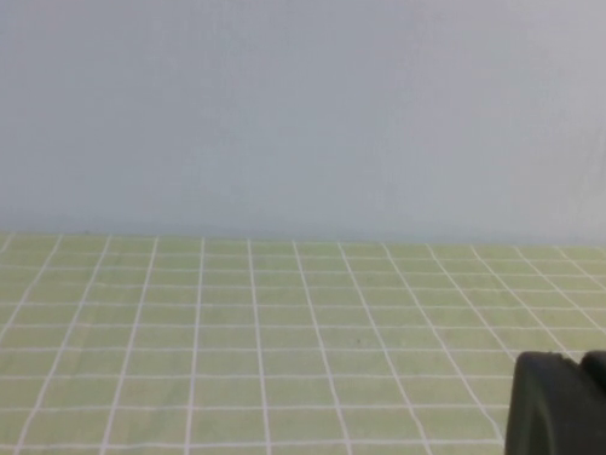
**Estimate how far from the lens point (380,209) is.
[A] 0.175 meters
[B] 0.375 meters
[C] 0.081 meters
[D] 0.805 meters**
[D] 0.805 meters

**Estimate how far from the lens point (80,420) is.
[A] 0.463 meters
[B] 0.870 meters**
[A] 0.463 meters

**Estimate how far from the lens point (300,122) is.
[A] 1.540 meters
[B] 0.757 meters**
[B] 0.757 meters

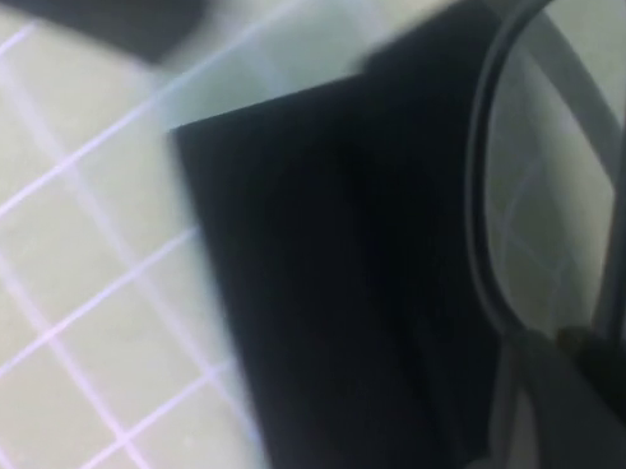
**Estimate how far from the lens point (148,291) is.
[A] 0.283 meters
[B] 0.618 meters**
[A] 0.283 meters

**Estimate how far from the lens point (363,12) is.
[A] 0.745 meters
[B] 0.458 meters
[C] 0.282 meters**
[C] 0.282 meters

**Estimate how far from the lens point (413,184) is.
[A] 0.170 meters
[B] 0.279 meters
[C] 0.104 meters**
[B] 0.279 meters

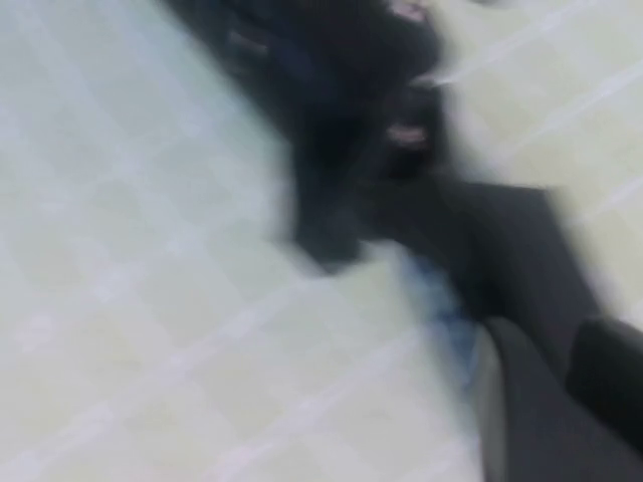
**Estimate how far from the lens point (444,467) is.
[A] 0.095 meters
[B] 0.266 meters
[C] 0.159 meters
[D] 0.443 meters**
[B] 0.266 meters

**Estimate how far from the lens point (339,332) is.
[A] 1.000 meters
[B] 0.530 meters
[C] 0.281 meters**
[C] 0.281 meters

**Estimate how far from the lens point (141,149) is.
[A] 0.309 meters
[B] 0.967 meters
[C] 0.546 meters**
[A] 0.309 meters

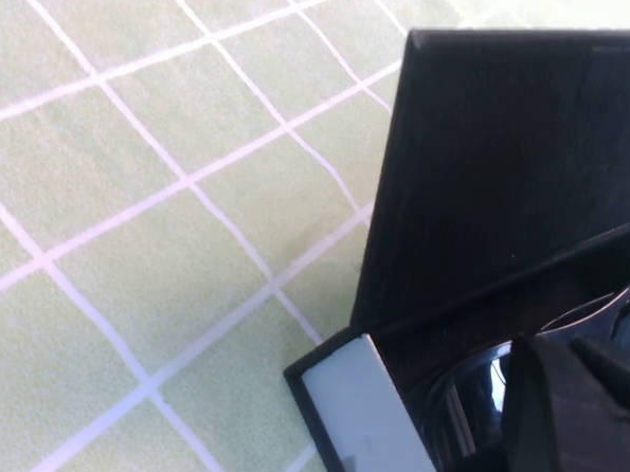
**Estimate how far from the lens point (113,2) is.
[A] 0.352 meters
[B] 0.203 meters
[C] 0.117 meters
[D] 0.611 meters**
[B] 0.203 meters

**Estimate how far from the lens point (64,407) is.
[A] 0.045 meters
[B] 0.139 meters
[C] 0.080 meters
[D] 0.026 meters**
[B] 0.139 meters

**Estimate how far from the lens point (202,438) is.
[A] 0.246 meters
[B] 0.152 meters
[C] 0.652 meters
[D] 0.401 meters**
[B] 0.152 meters

